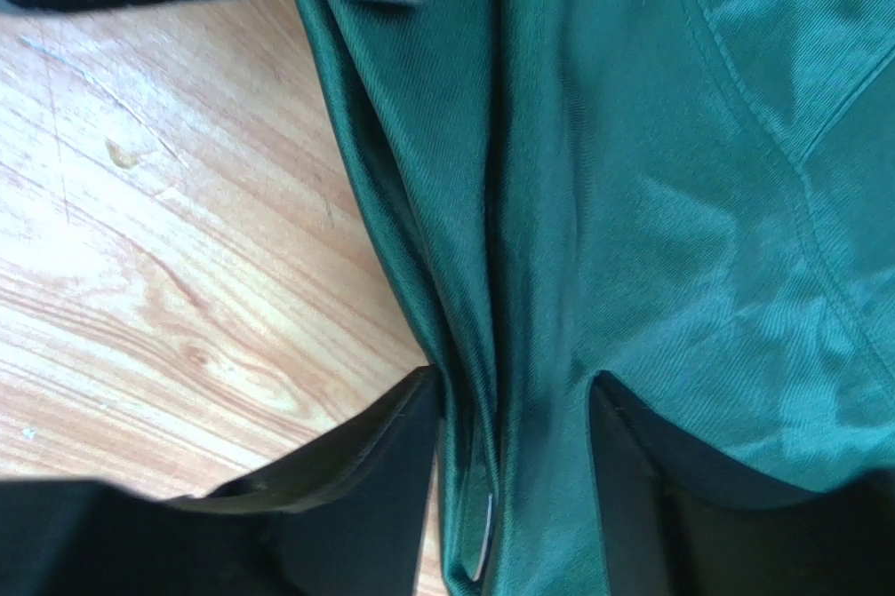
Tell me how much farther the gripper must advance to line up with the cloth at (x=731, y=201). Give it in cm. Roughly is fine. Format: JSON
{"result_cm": 5}
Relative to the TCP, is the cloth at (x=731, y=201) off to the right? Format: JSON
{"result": true}
